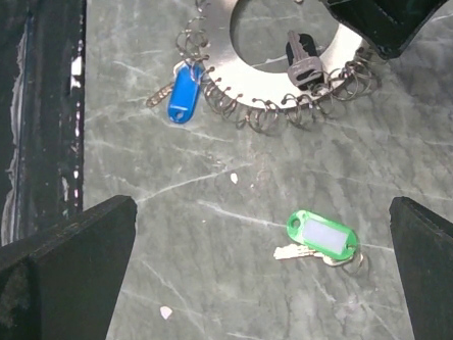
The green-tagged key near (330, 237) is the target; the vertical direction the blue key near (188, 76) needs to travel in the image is down.
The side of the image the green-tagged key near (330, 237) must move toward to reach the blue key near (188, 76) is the left.
